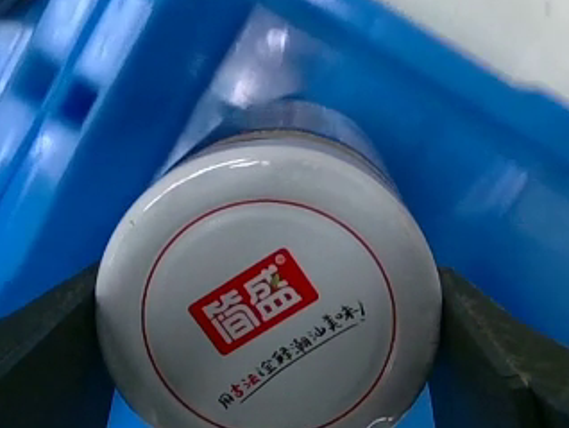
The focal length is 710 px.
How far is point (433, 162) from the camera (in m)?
0.272
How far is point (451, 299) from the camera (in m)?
0.120
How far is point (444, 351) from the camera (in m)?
0.123
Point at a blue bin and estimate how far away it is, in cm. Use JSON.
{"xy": [2, 142], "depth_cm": 16.5}
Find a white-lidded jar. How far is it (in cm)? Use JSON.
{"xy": [269, 301], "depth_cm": 12.0}
